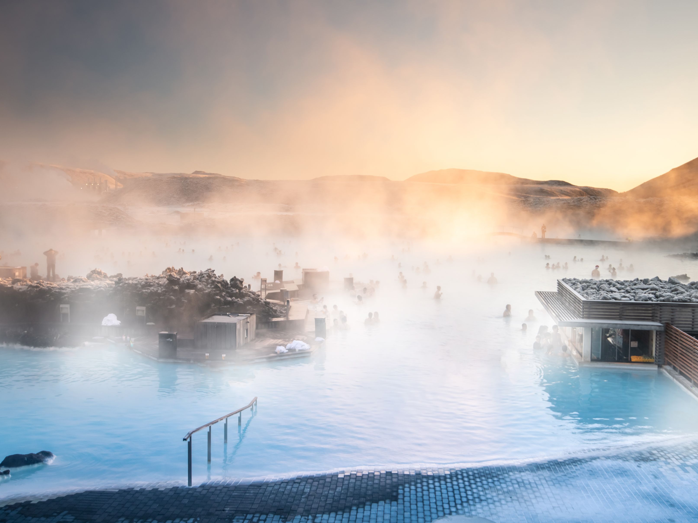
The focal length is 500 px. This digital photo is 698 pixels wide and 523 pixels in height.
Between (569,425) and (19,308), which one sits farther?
(19,308)

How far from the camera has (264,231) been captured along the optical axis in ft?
216

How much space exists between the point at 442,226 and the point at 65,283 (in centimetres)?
5310

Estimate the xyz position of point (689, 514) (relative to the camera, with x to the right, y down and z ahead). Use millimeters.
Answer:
(3850, 2860, 5571)

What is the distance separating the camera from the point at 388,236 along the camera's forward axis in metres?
63.9

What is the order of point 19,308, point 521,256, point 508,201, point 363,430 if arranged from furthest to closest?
point 508,201 → point 521,256 → point 19,308 → point 363,430

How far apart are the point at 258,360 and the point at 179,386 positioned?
2073mm

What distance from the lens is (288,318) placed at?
1683 centimetres

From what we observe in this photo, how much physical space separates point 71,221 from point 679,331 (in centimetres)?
5723

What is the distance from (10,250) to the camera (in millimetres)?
44268

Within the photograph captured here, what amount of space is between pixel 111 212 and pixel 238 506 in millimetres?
59195

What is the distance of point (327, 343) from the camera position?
51.7ft

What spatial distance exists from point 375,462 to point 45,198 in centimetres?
7132

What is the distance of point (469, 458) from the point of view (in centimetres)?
790

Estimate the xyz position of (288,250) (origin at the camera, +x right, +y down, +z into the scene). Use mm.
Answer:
(-5932, -1056, 49615)

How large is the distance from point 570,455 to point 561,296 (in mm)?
9424

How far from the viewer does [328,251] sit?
49.5 metres

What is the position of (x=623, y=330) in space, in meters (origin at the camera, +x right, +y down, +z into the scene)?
(6.83, 1.73, 12.34)

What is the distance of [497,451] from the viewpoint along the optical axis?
824 cm

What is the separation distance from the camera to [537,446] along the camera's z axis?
27.7 ft

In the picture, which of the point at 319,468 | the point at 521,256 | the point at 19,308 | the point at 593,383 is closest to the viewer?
the point at 319,468

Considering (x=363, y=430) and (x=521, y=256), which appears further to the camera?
(x=521, y=256)

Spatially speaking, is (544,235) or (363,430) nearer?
(363,430)
